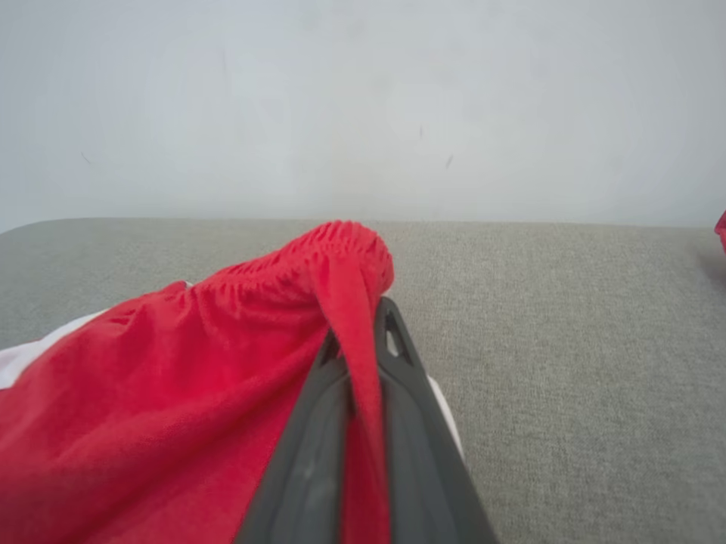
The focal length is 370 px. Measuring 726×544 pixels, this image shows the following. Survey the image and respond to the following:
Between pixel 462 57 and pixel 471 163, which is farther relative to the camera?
pixel 471 163

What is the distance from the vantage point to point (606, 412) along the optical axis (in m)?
0.151

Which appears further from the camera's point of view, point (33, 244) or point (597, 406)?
point (33, 244)

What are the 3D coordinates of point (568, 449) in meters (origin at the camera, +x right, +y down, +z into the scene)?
(0.085, 0.073, 0.142)

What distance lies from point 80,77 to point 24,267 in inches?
11.95

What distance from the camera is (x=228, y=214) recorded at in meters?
0.567

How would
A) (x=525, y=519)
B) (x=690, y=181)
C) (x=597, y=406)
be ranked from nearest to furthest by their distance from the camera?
(x=525, y=519)
(x=597, y=406)
(x=690, y=181)

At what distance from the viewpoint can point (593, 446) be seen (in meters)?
0.141

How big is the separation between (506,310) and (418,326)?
53 mm

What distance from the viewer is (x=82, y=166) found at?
23.58 inches

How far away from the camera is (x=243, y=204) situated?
0.549 metres

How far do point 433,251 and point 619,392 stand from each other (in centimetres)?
15.4

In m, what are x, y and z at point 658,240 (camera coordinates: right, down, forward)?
(0.220, -0.024, 0.262)

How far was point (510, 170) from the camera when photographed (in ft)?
1.357

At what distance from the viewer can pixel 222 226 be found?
364 millimetres

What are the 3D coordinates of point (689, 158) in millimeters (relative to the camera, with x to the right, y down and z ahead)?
(326, -115, 351)

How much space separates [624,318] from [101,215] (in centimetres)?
75.0

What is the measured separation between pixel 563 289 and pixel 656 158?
0.257 meters

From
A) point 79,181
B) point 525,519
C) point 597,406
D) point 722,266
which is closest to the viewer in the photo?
point 525,519

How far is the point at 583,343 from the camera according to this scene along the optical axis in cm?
18.3

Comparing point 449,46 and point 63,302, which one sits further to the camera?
point 449,46

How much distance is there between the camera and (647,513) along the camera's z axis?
0.119 meters

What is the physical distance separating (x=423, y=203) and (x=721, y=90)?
301 mm
